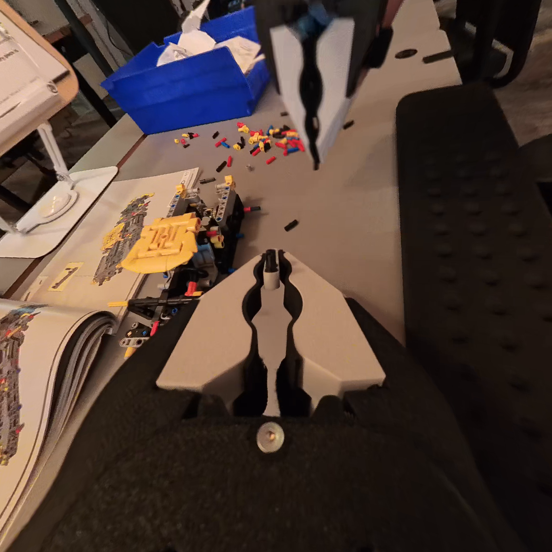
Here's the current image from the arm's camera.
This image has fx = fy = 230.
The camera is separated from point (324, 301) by 9.4 cm.
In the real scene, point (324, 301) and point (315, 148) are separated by 18.4 cm, point to point.
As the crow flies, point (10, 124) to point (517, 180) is 55.9 cm.
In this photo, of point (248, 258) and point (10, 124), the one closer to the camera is point (248, 258).
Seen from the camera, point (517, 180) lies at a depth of 19.1 cm.
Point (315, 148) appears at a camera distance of 22.1 cm.
